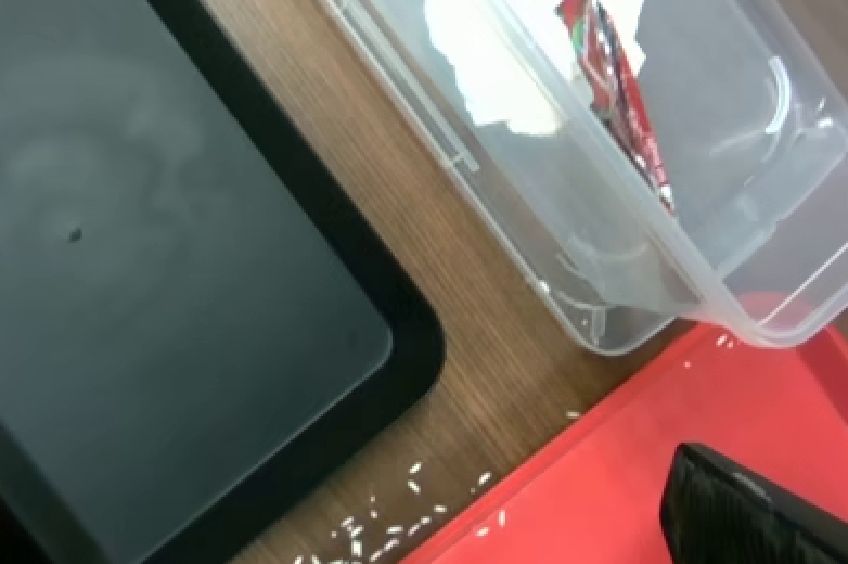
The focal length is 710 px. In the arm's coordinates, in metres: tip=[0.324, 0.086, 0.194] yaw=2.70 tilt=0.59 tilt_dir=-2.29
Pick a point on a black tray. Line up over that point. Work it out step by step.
Black tray: at (311, 359)
Where the gripper would land: (238, 363)
Gap right in the image ≈ 0.031 m
Gap up in the image ≈ 0.002 m
Image right, in the arm's axes = (cos(yaw), sin(yaw)) = (cos(2.70), sin(2.70)) = (-0.904, 0.427)
Image up, in the arm's axes = (-sin(yaw), cos(yaw)) = (-0.427, -0.904)
Move = gap right · image right + gap up · image up = 0.031 · (-0.904, 0.427) + 0.002 · (-0.427, -0.904) = (-0.029, 0.011) m
New position = tip + move = (0.324, 0.086) + (-0.029, 0.011) = (0.295, 0.097) m
Distance to move = √((-0.029)² + 0.011²) = 0.031 m
Already lined up (within 0.02 m)? 0.031 ≥ 0.02, so no
